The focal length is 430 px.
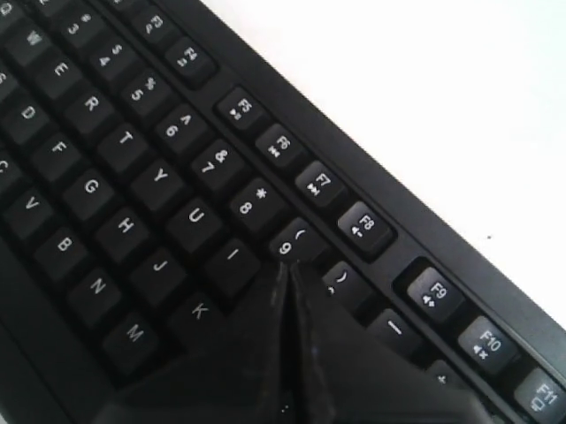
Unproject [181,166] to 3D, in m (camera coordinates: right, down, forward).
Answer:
(-0.034, -0.009, 0.148)

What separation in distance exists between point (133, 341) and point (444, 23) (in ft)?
0.551

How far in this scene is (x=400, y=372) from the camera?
65 millimetres

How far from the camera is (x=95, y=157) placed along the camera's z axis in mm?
152

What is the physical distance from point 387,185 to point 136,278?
8.6cm

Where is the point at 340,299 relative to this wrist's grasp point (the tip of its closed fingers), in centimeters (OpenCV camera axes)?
(1.6, -0.1, 1.3)

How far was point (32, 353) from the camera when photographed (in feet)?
0.457

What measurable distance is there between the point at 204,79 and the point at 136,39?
0.101ft

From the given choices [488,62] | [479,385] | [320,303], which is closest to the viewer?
[320,303]

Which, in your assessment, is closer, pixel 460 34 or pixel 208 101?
pixel 208 101

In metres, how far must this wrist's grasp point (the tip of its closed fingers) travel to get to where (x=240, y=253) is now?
0.028

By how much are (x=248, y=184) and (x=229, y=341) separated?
74mm

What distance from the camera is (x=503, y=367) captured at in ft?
0.416

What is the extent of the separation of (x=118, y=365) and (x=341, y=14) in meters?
0.155

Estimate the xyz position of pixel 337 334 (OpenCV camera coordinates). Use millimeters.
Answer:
(10, 25, 79)

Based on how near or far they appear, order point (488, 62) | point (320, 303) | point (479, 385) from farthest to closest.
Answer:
point (488, 62)
point (479, 385)
point (320, 303)

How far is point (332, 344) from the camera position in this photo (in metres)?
0.075

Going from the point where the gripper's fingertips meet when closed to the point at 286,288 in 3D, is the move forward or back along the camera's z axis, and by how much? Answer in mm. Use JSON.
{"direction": "back", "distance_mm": 21}

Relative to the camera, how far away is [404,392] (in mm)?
57

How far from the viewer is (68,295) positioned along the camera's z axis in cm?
14.1

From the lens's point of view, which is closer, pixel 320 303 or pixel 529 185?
pixel 320 303

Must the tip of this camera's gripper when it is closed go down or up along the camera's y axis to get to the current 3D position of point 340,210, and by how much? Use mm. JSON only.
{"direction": "up", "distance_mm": 28}

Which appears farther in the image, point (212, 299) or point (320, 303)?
point (212, 299)

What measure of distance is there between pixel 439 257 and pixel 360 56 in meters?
0.088

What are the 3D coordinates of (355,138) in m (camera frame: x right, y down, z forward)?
(0.028, -0.021, 0.168)

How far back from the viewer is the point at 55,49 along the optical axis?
0.162 m

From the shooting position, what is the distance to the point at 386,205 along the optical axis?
14.1 cm
